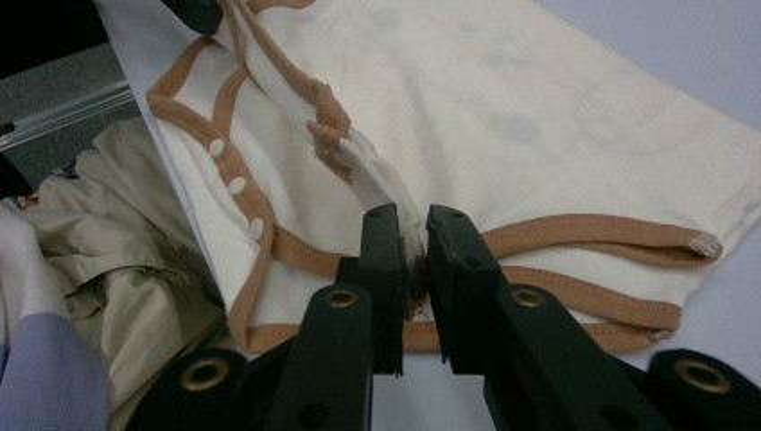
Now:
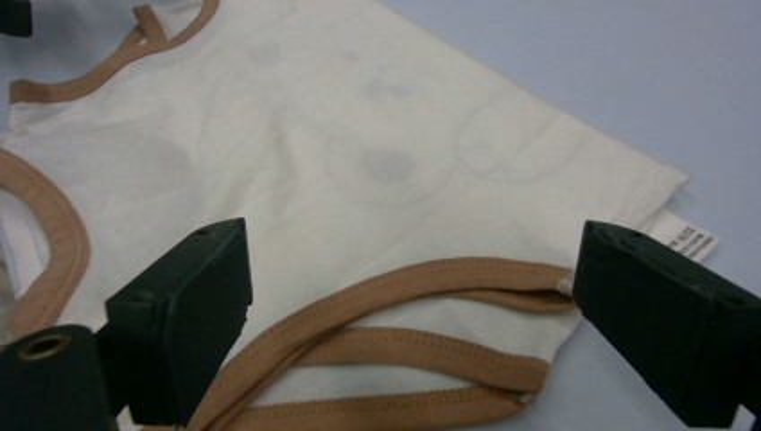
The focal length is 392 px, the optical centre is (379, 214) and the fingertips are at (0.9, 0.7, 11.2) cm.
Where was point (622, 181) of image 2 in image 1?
[746, 159]
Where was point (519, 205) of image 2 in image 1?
[643, 173]
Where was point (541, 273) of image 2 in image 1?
[670, 233]
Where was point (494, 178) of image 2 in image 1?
[617, 148]
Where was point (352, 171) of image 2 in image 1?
[482, 131]
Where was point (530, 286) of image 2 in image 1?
[660, 243]
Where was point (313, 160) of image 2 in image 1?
[445, 118]
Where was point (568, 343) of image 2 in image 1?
[696, 294]
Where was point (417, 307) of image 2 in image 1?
[551, 254]
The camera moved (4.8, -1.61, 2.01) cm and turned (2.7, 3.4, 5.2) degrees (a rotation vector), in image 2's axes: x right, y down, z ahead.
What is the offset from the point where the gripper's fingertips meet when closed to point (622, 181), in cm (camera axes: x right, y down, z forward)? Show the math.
Match in image 1: (746, 159)
Lens distortion: small
Without the rotation = (746, 159) rotated by (-2.7, -3.4, -5.2) degrees = (697, 150)
Shift in x = 697 - 622 = 75 px
Pixels from centre = 697 - 379 = 318 px
Depth = (focal length * move right - pixels from centre * move ahead) / shift = (392 * 4.8 - 318 * 2.01) / 75 = (1881.6 - 639.18) / 75 = 1242.42 / 75 = 16.6 cm
Right of the camera = (x - centre x) * depth / focal length = (622 - 379) * 16.6 / 392 = 10.3 cm
Down from the camera = (y - centre y) * depth / focal length = (181 - 214) * 16.6 / 392 = -1.4 cm
Offset = (right, down, depth) - fingertips = (10.3, -1.4, 16.6) - (0.9, 0.7, 11.2) = (9.4, -2.1, 5.4) cm
Would the fingertips close on that exact spot? no
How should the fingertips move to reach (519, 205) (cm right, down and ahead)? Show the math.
Match in image 1: (643, 173)
Lens distortion: small
Without the rotation = (643, 173) rotated by (-2.7, -3.4, -5.2) degrees = (606, 171)
Shift in x = 606 - 519 = 87 px
Pixels from centre = 606 - 379 = 227 px
Depth = (focal length * move right - pixels from centre * move ahead) / shift = (392 * 4.8 - 227 * 2.01) / 87 = (1881.6 - 456.27) / 87 = 1425.33 / 87 = 16.4 cm
Right of the camera = (x - centre x) * depth / focal length = (519 - 379) * 16.4 / 392 = 5.9 cm
Down from the camera = (y - centre y) * depth / focal length = (205 - 214) * 16.4 / 392 = -0.4 cm
Offset = (right, down, depth) - fingertips = (5.9, -0.4, 16.4) - (0.9, 0.7, 11.2) = (5.0, -1.1, 5.2) cm
Would the fingertips close on that exact spot? no
